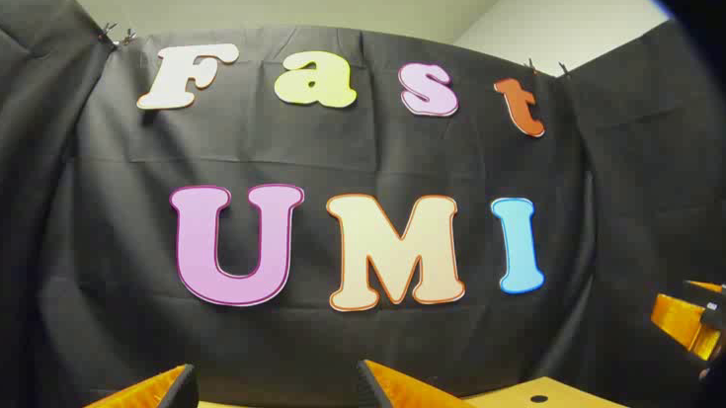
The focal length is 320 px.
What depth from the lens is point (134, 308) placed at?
0.522m

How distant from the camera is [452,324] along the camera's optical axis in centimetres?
67.7

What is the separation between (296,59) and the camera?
82.5cm

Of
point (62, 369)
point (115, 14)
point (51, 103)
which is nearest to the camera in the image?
point (62, 369)

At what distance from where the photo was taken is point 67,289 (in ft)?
1.563

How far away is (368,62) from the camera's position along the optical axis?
87.6cm

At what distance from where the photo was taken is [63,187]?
534 mm

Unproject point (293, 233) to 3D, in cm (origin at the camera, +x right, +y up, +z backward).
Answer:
(-14.4, -7.0, -64.9)

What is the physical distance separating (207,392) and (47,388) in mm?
466

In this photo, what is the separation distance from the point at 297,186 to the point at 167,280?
373mm

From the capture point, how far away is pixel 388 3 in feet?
5.035

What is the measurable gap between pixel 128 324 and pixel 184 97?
0.686 m

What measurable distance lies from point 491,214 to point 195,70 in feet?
3.048

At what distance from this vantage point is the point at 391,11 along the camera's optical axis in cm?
159.5

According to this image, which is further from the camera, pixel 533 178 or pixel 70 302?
pixel 533 178

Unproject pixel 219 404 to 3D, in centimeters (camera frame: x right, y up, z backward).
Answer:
(-30.5, -53.8, -54.4)

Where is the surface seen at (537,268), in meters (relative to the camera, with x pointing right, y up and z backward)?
(0.500, -0.180, -0.771)

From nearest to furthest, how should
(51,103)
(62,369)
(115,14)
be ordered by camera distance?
(62,369) < (51,103) < (115,14)

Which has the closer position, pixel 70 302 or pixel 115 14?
pixel 70 302

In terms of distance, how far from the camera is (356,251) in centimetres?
66.9

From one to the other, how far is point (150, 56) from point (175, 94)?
25.3cm

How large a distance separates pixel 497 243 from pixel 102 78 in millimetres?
1279
